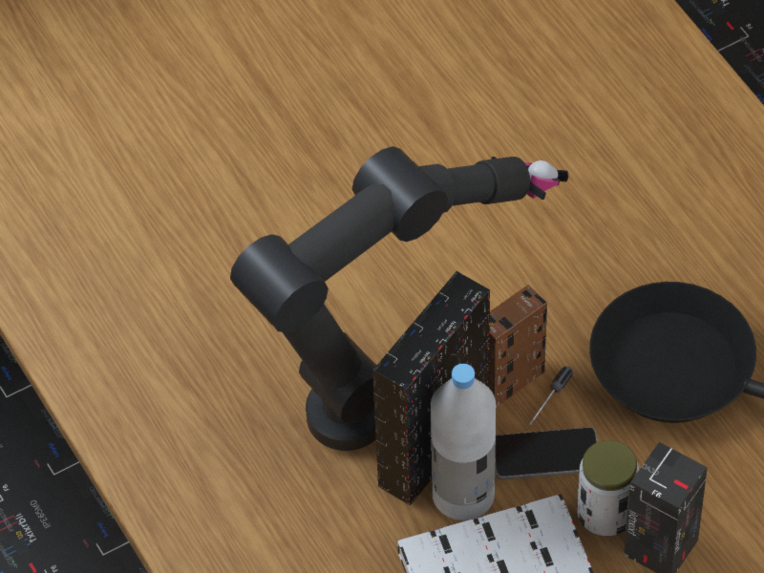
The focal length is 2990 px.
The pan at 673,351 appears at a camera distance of 435cm.
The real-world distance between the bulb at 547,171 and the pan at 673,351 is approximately 36cm.
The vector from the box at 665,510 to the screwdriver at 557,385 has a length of 36cm.
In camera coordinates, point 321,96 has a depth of 464cm.
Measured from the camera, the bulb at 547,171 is 418cm away.
